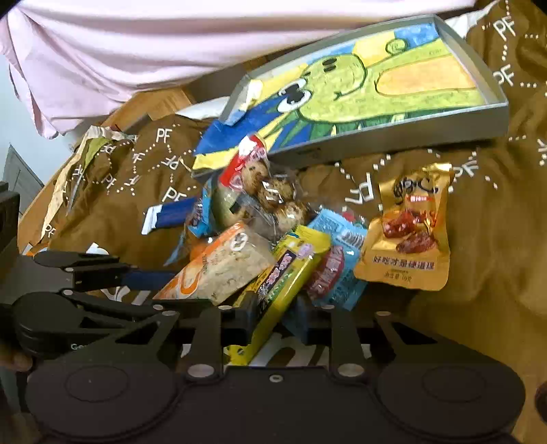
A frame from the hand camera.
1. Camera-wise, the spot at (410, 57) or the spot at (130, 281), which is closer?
spot at (130, 281)
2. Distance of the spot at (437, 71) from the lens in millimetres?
206
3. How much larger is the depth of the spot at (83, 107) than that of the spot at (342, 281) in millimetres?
316
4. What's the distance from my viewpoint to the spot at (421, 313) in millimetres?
127
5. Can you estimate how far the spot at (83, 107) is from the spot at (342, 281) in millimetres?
763
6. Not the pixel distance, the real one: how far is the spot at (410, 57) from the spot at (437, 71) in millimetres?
56
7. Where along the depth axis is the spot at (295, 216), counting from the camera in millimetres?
216
